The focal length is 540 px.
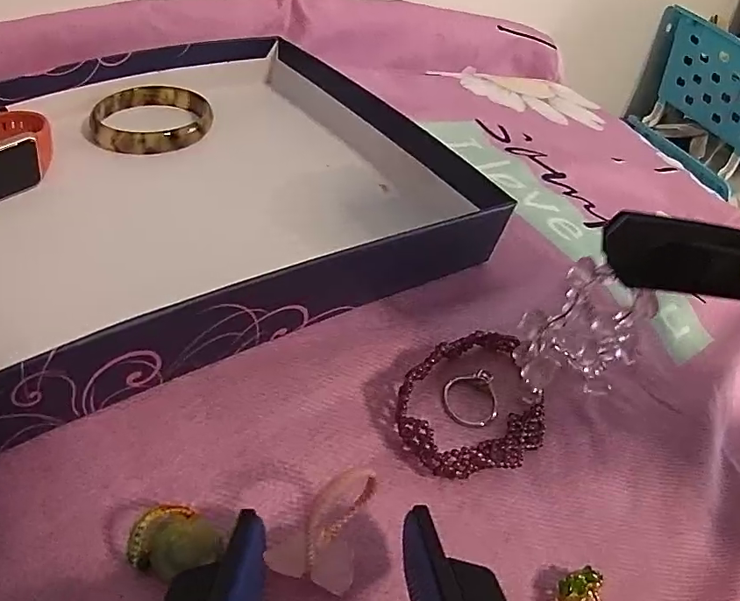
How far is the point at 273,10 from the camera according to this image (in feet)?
1.130

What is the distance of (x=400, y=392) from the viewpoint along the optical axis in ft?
0.527

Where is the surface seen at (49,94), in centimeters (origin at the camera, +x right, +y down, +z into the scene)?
(-15.6, -11.1, 22.3)

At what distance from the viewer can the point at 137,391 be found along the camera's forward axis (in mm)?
137

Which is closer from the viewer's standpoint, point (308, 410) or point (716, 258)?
point (716, 258)

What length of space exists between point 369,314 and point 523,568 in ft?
0.315

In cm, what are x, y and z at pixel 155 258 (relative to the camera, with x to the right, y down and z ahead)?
(-7.4, -1.7, 17.8)

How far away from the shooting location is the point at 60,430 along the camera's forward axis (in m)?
0.124

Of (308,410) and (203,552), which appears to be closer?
(203,552)

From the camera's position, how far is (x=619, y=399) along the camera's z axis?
18.7 cm

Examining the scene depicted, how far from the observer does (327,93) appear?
0.275 meters

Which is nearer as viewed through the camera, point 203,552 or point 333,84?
point 203,552

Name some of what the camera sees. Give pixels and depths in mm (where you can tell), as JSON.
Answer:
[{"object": "dark blue box", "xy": [117, 349], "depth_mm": 121}, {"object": "pale pink ring", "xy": [328, 524]}, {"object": "green ball", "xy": [166, 546], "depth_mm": 103}, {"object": "mottled bangle", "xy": [150, 121]}, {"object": "purple bead bracelet", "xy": [468, 457]}, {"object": "green stone", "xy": [582, 594], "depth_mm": 121}]

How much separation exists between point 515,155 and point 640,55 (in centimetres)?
61.5

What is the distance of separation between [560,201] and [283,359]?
20.1 centimetres

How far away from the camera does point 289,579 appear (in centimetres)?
11.3

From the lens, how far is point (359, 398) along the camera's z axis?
15.8cm

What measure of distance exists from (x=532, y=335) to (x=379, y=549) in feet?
0.277
